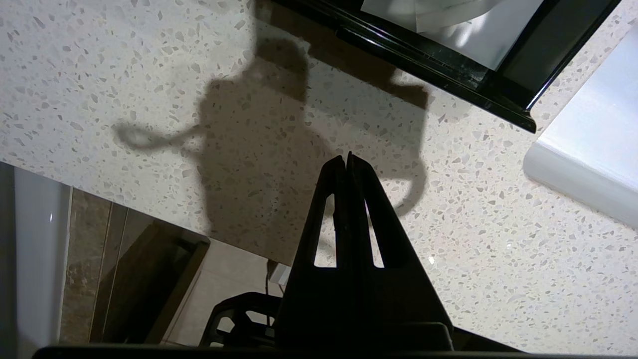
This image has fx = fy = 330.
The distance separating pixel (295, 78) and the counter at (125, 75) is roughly 9.2 cm.
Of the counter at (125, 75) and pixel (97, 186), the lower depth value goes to the counter at (125, 75).
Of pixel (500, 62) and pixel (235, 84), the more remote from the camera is pixel (235, 84).
